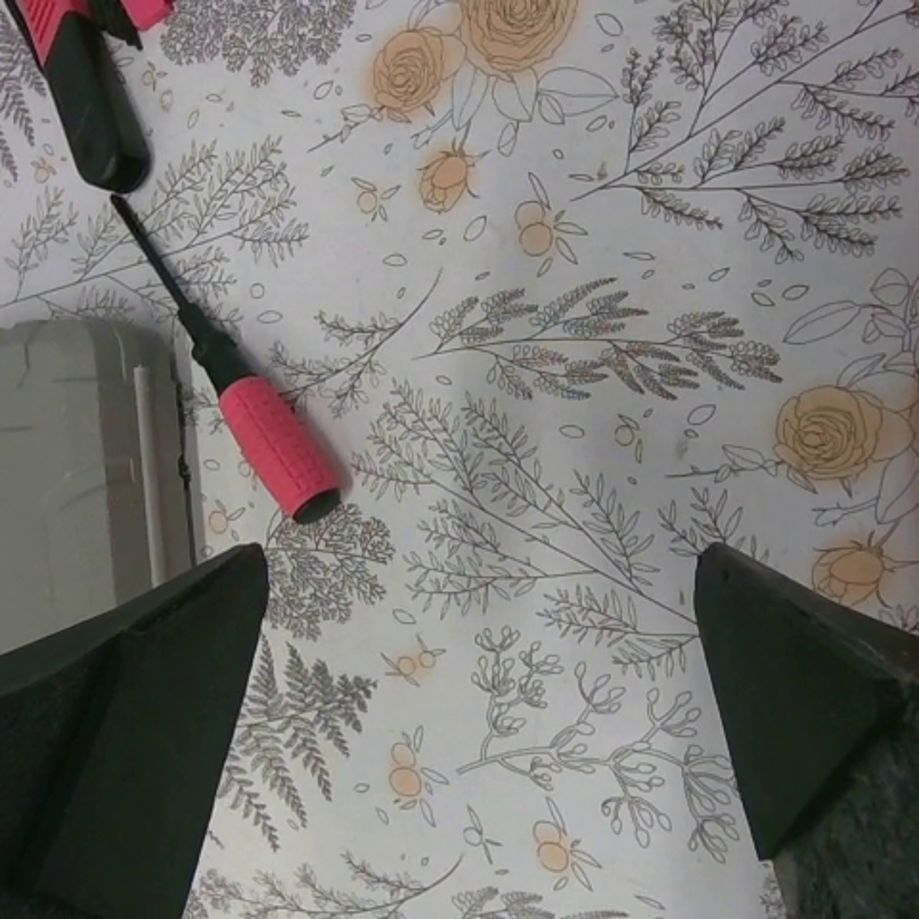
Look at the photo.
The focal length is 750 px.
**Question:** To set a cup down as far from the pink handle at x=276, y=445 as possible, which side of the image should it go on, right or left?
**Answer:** right

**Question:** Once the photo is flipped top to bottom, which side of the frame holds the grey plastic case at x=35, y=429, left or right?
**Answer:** left

